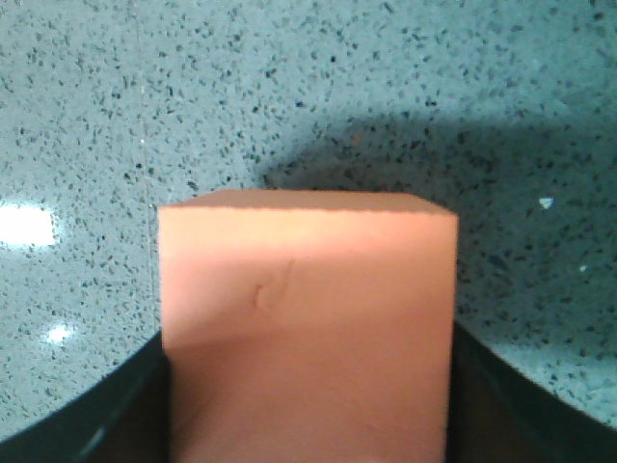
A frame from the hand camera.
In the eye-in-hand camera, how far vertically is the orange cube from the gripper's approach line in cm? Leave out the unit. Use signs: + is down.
-1.7

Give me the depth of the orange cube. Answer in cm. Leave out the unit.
9.6

